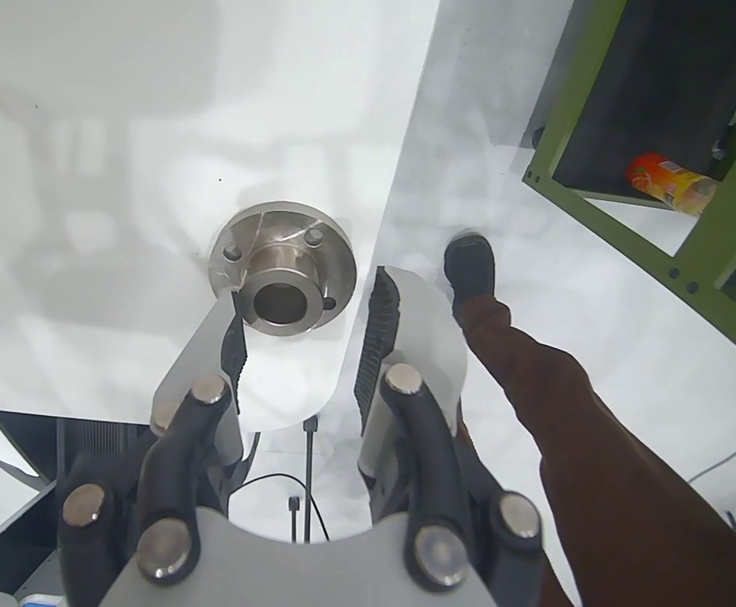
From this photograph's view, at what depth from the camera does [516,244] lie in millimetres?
903

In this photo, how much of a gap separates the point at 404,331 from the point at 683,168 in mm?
783

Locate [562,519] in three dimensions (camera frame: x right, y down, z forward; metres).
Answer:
(0.273, 0.304, 0.538)

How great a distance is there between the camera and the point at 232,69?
0.321ft

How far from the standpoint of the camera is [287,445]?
125.5 cm

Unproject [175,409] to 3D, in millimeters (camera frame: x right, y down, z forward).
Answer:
(-44, 25, 78)

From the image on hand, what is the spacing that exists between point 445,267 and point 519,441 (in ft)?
2.81

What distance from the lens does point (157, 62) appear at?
0.09 metres

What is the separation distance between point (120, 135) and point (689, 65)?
83.0 cm

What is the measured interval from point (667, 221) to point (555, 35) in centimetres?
54.7

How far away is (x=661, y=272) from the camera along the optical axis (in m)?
0.45

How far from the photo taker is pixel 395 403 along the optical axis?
3.07 inches

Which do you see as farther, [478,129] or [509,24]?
[478,129]

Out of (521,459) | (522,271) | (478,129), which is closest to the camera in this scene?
(478,129)

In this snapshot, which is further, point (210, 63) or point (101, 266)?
point (101, 266)

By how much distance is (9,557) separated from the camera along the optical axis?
1.583ft

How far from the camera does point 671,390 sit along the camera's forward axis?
53.76 inches

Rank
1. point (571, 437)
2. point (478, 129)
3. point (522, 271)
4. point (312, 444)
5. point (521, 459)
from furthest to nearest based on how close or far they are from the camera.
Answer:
point (521, 459) > point (312, 444) > point (522, 271) > point (478, 129) > point (571, 437)

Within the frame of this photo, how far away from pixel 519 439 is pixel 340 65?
4.941 feet

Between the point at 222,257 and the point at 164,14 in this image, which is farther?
the point at 222,257

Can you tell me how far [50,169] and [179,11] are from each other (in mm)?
68

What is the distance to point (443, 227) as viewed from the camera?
846 mm

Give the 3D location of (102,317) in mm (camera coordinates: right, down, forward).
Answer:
(-117, 6, 144)
